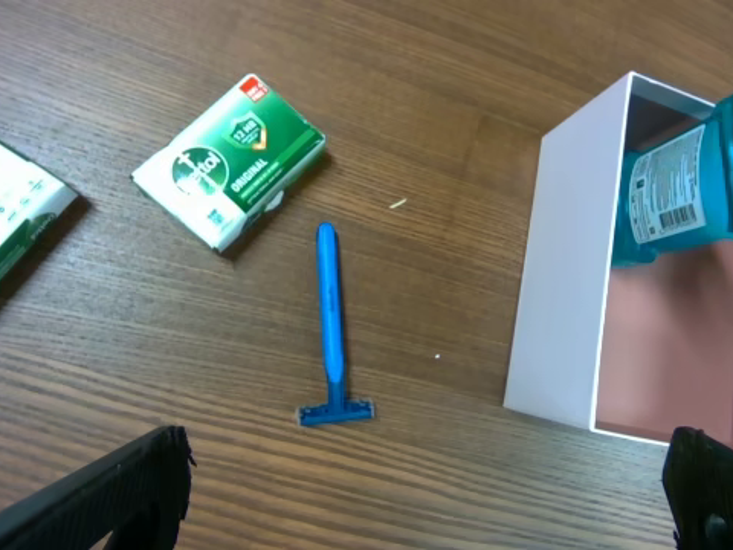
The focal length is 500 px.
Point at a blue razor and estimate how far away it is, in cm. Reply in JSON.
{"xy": [342, 410], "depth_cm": 27.7}
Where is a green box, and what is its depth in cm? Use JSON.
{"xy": [217, 176], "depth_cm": 25.6}
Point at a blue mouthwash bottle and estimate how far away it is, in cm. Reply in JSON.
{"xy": [715, 185], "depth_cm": 25.7}
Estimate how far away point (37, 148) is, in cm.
25.8
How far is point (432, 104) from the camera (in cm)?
33.0
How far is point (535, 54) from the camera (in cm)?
36.1
